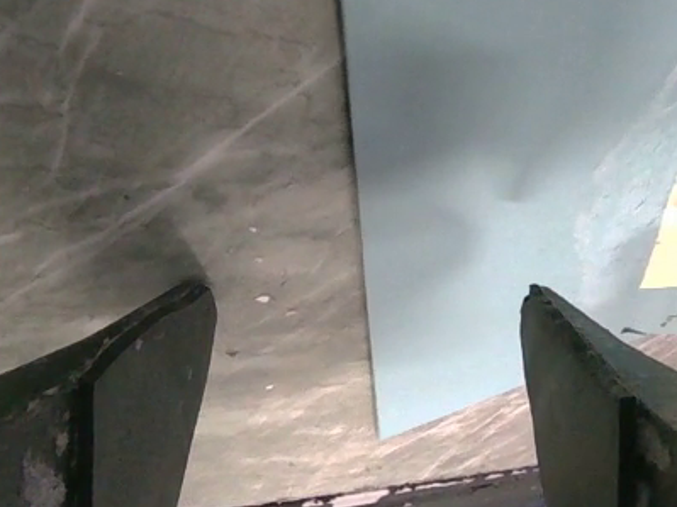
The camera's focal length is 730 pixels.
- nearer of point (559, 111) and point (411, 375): point (559, 111)
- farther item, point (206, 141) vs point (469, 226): point (469, 226)
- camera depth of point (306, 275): 0.164 metres
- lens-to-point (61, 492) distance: 0.087 metres
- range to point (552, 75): 0.134 metres
